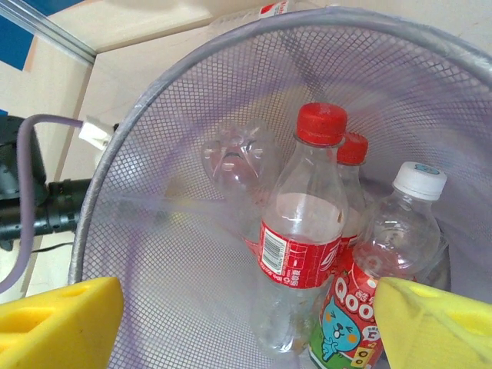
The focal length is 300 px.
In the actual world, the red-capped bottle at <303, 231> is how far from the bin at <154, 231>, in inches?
5.0
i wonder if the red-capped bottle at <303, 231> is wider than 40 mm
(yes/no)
Yes
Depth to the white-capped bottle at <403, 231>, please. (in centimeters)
21.4
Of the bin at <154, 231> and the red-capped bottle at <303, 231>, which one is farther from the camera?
bin
